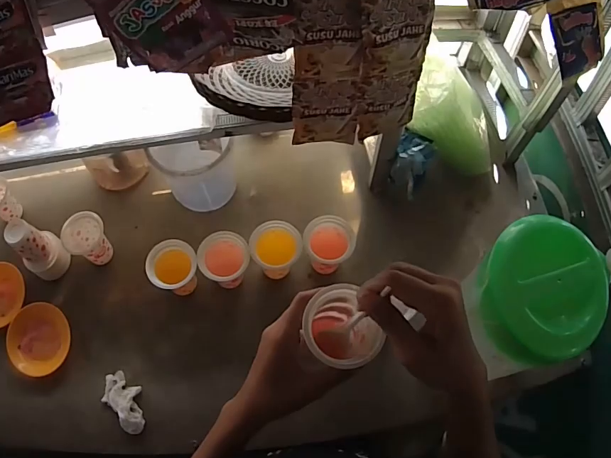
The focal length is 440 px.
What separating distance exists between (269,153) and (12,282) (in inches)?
20.04

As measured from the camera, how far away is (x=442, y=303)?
293 millimetres

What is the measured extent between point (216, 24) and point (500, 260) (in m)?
0.338

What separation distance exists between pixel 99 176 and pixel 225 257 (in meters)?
0.296

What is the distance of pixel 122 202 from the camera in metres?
0.706

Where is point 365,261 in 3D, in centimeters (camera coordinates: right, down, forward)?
(9.5, 5.1, 68.0)

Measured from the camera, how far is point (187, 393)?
1.895 ft

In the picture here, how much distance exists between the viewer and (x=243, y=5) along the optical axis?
0.298 meters

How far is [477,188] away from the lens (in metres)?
0.758

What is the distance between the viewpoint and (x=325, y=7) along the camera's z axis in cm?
34.6

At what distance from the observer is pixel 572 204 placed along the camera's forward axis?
28.71 inches

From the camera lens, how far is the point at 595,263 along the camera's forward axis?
401mm

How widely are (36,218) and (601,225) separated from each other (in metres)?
1.021

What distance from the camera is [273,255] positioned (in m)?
0.603

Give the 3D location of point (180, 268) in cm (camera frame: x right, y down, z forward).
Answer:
(-17.1, 5.6, 58.3)

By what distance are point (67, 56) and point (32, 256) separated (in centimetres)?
34.3

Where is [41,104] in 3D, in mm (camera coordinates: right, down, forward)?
(-270, -128, 378)

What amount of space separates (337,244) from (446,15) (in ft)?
1.621
